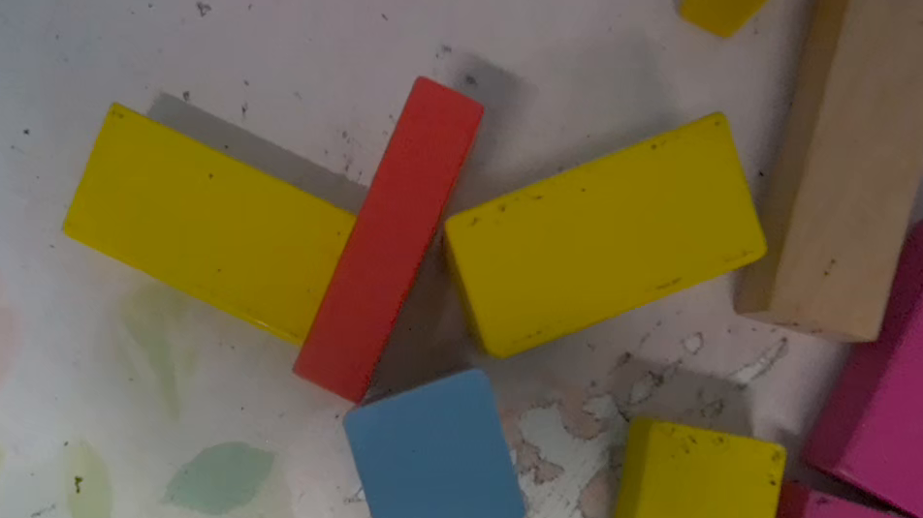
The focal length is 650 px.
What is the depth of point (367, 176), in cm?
15.5
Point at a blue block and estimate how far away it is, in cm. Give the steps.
Pixel: (430, 450)
Edges: (364, 487), (508, 443)
Apparent size = √((508 - 364)² + (487 - 443)²) = 151 px
Physical size ≈ 3.0 cm
Depth = focal length × physical size / apparent size = 650 × 3.0 / 151 = 12.9 cm
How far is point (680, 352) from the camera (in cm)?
15.4
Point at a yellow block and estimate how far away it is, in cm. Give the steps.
Pixel: (217, 228)
Edges: (177, 288), (237, 161)
Apparent size = √((237 - 177)² + (288 - 161)²) = 140 px
Physical size ≈ 2.9 cm
Depth = focal length × physical size / apparent size = 650 × 2.9 / 140 = 13.5 cm
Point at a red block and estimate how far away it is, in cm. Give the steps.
Pixel: (398, 221)
Edges: (327, 388), (453, 91)
Apparent size = √((453 - 327)² + (388 - 91)²) = 323 px
Physical size ≈ 6.1 cm
Depth = focal length × physical size / apparent size = 650 × 6.1 / 323 = 12.3 cm
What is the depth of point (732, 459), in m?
0.14
